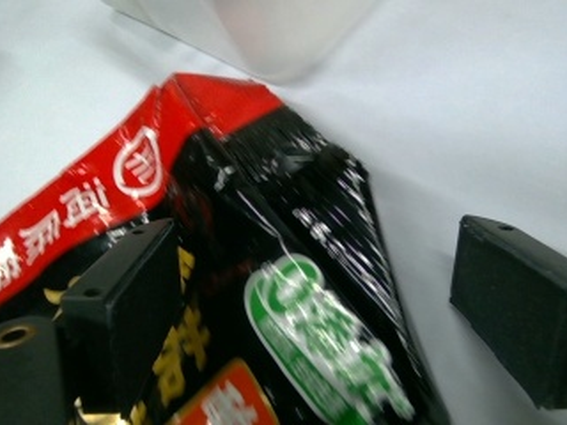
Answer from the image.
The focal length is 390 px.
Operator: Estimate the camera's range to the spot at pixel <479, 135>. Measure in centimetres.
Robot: 12.3 centimetres
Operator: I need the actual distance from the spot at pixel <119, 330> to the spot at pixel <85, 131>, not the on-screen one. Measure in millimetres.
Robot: 190 millimetres
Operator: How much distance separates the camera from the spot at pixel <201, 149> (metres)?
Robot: 0.117 metres
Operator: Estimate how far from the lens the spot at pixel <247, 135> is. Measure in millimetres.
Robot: 120 millimetres
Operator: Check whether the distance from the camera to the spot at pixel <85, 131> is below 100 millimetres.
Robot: No
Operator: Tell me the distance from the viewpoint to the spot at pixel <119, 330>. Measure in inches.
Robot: 2.5 inches
